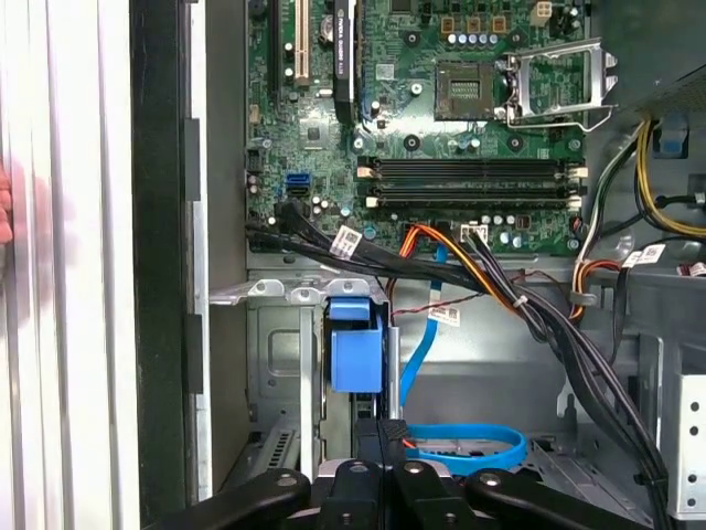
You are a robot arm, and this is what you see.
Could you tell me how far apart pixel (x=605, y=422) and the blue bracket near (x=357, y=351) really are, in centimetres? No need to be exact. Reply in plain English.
The distance from pixel (x=605, y=422) to the blue bracket near (x=357, y=351) is 14 cm.
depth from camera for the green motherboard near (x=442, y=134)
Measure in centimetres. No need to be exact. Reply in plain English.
The camera depth at the green motherboard near (x=442, y=134) is 32 cm.
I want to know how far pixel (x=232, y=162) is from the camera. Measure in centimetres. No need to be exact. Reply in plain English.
Seen from the camera, pixel (x=232, y=162) lies at a depth of 28 cm.
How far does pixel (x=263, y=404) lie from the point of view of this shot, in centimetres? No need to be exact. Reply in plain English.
Relative to the camera, pixel (x=263, y=404) sits at a depth of 34 cm.
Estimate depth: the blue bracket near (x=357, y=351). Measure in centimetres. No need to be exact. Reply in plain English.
The distance between the lens and the blue bracket near (x=357, y=351) is 18 cm.
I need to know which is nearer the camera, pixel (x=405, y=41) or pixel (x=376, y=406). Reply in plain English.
From the camera's viewpoint, the closer of pixel (x=405, y=41) and pixel (x=376, y=406) is pixel (x=376, y=406).
